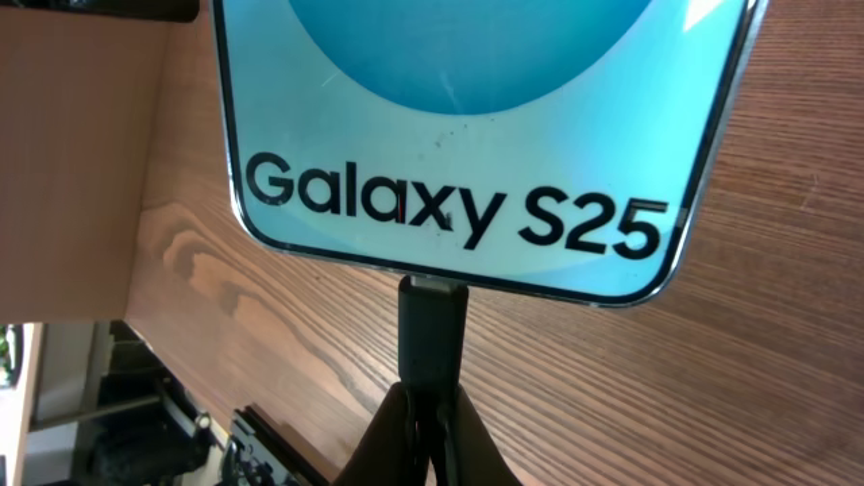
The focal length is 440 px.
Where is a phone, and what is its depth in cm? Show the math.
Position in the image: (473, 139)
Opposite edges: (228, 153), (714, 153)
Size in pixels = 714 - 228 = 486 px
Real size ≈ 6.5 cm
Distance = focal length × real size / size in pixels = 440 × 6.5 / 486 = 5.9 cm
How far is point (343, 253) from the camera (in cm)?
6.8
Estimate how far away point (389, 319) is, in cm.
38.5
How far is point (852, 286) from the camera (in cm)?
21.1
